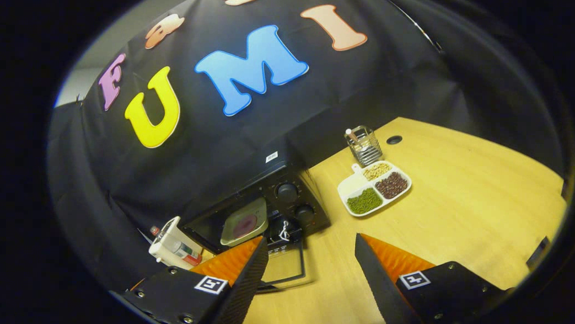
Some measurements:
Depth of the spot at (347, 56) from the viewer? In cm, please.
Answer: about 46.3 cm
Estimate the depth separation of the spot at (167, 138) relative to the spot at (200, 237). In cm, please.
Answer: about 19.5 cm
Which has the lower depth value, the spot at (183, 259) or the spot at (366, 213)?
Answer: the spot at (366, 213)
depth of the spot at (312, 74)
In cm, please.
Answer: about 49.1 cm
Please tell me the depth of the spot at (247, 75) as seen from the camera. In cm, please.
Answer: about 48.8 cm
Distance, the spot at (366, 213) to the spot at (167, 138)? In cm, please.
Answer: about 71.5 cm
